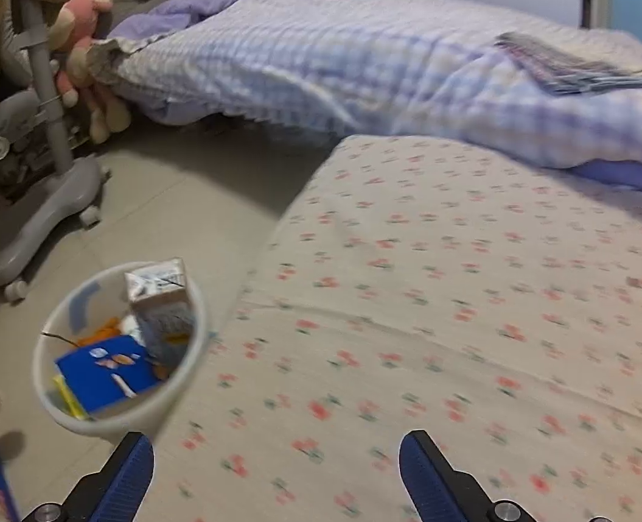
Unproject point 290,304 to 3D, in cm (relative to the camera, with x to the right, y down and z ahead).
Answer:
(-2.4, 3.4, 29.2)

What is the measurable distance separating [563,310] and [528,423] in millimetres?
108

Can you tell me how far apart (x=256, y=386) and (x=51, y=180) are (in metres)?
1.284

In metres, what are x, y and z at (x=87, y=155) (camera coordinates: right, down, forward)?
(-1.023, -0.538, 1.432)

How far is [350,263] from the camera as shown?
313mm

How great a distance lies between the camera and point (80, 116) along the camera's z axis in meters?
1.317

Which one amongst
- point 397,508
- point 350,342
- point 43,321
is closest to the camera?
point 397,508

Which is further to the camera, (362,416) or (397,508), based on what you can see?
(362,416)

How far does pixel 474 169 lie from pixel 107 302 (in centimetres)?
44.1

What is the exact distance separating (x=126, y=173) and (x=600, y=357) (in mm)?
1393

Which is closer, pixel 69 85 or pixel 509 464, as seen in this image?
pixel 509 464

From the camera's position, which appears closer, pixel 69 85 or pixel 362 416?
pixel 362 416

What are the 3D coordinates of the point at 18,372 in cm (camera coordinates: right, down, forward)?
(-69.6, 22.2, 63.2)

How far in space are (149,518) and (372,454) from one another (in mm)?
149

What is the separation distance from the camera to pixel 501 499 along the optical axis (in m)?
0.168

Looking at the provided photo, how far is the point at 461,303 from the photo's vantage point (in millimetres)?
273

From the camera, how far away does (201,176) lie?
1090 millimetres

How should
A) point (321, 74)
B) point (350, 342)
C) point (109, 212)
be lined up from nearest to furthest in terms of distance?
point (350, 342) < point (321, 74) < point (109, 212)

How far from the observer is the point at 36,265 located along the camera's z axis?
91.0 centimetres

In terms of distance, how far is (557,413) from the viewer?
0.660 feet

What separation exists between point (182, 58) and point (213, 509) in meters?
1.058

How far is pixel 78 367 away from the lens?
0.859 feet

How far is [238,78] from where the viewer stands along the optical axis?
2.515ft
